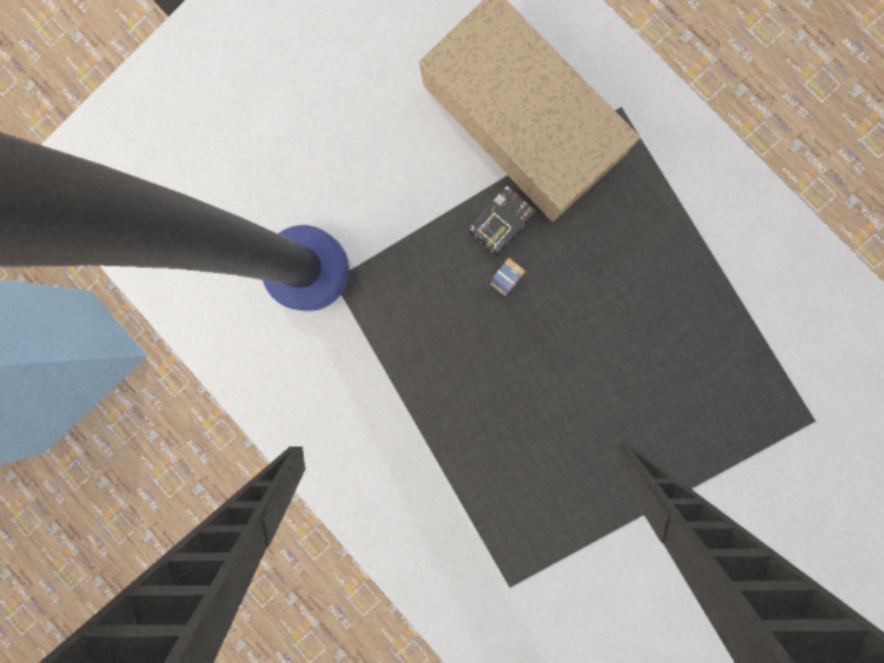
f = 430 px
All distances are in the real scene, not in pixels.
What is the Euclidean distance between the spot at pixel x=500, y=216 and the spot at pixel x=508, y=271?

About 7.2 centimetres.

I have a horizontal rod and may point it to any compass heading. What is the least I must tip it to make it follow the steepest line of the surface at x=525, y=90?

About 0 degrees.

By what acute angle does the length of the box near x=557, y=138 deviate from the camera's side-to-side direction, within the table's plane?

About 47 degrees.

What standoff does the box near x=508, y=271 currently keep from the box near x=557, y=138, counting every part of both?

About 6.8 centimetres.

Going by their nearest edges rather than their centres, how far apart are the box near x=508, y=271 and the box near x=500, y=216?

About 1.4 centimetres.

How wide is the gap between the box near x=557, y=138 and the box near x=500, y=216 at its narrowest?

About 1.0 centimetres.

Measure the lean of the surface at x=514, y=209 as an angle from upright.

About 90 degrees.

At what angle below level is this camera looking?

About 86 degrees.

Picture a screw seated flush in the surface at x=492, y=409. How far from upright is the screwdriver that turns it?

About 0 degrees.

